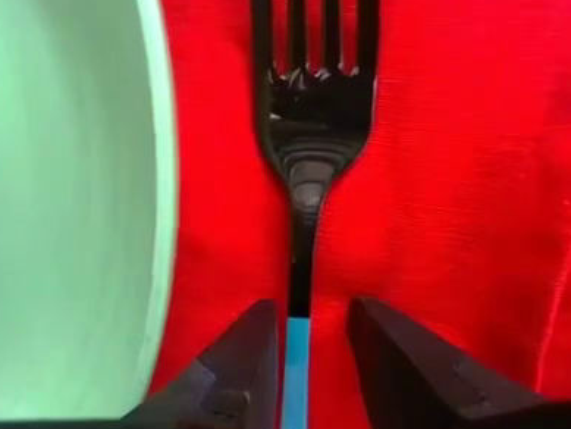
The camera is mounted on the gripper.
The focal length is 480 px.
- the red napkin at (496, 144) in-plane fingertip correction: Right 3.6 cm and up 3.9 cm.
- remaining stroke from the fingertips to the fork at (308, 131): 0.5 cm.
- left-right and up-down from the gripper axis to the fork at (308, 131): Left 0.2 cm and up 4.1 cm.
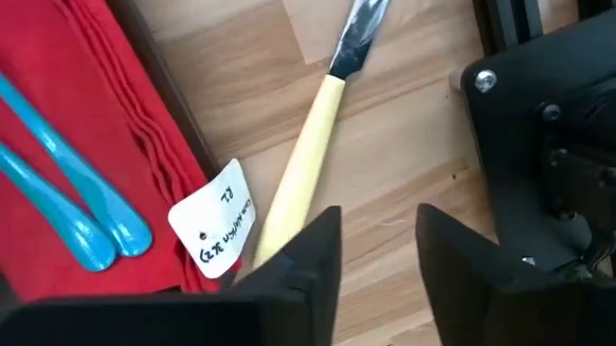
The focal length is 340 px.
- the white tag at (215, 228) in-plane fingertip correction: Left 6.3 cm and down 1.9 cm.
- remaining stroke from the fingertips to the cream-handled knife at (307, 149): 6.1 cm.
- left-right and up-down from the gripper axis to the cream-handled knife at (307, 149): Left 2.8 cm and up 0.2 cm.
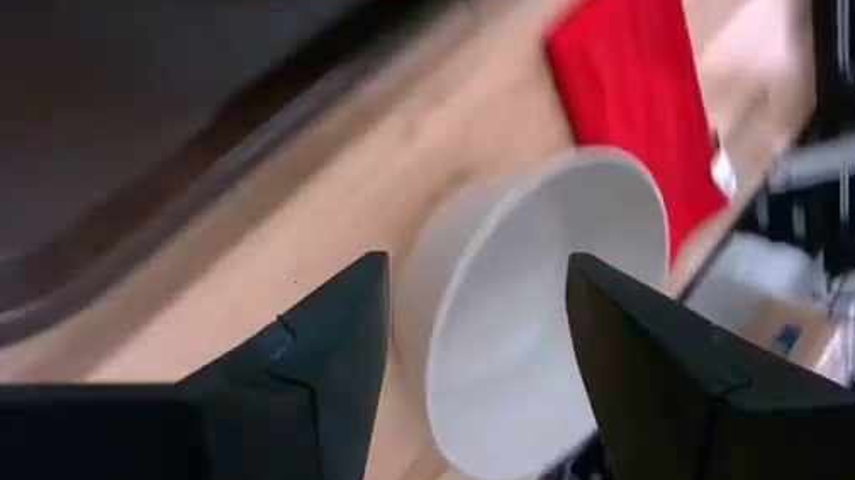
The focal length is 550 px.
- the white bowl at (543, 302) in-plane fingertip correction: Right 5.7 cm and down 13.3 cm.
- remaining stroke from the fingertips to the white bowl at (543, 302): 20.6 cm.
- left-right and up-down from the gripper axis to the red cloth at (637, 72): Right 11.6 cm and up 0.5 cm.
